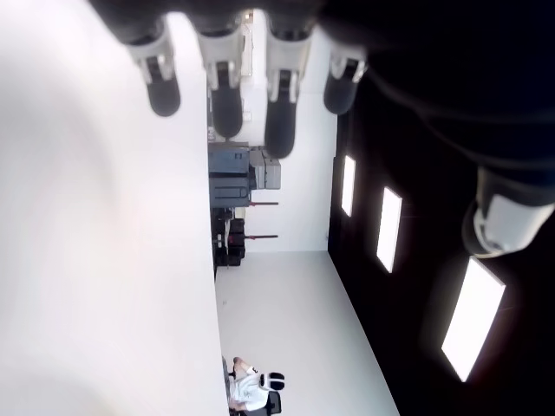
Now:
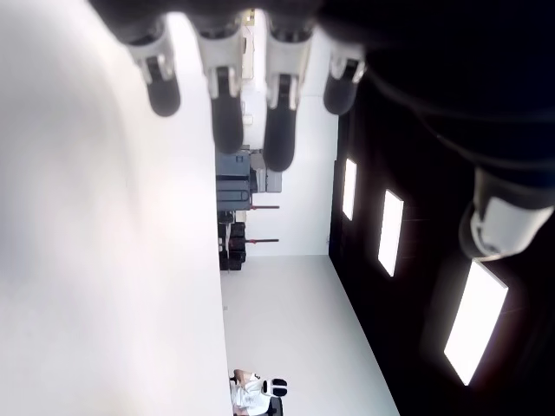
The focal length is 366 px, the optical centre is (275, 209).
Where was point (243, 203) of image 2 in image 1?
[242, 199]
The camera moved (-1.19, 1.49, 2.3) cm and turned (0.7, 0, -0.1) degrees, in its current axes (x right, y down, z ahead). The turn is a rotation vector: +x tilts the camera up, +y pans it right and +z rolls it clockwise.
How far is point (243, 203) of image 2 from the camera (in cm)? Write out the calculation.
In image 1: (242, 199)
Lens distortion: small
Without the rotation = (242, 199) rotated by (-0.7, 0, 0.1) degrees = (242, 203)
Shift in x = 242 − 243 = -1 px, too small to triangulate
Estimated depth ≈ 449.6 cm
